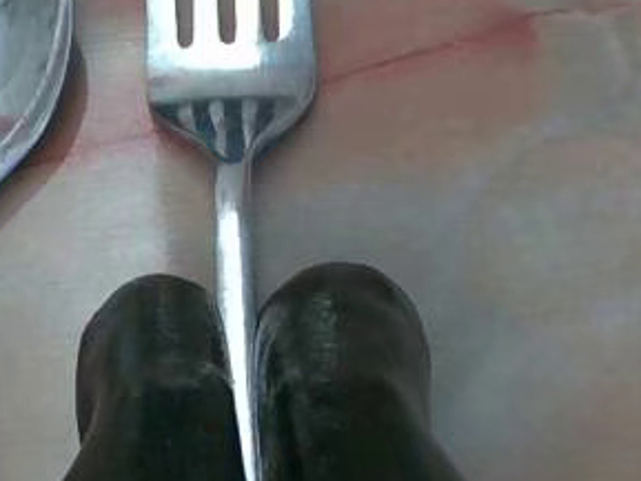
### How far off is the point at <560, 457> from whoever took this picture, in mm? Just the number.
102

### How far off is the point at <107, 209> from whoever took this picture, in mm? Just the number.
109

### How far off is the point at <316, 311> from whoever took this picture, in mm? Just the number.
91

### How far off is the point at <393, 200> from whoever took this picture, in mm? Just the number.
114

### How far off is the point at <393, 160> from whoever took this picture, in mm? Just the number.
117

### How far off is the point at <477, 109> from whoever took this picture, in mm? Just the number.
122

